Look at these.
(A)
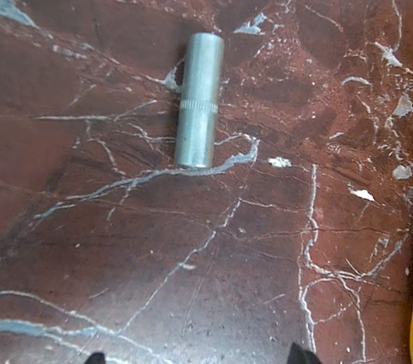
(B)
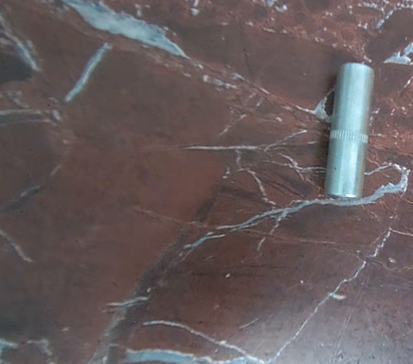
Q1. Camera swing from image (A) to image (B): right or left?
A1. left

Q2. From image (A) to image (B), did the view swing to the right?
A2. no

